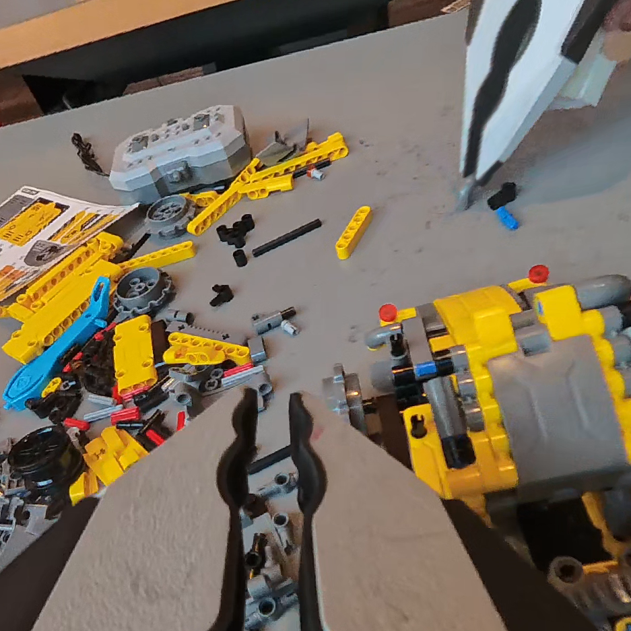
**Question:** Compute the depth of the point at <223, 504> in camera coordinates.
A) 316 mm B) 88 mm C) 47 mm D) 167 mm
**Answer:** B

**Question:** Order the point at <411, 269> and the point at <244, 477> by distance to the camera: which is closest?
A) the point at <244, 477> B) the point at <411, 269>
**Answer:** A

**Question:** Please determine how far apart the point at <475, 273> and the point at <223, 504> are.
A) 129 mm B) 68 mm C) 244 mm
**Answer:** C

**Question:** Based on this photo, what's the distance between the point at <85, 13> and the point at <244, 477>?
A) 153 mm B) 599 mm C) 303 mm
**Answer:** B

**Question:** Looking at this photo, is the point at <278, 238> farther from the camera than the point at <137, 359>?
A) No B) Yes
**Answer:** B

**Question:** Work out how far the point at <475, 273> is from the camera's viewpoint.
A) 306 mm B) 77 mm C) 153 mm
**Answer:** A

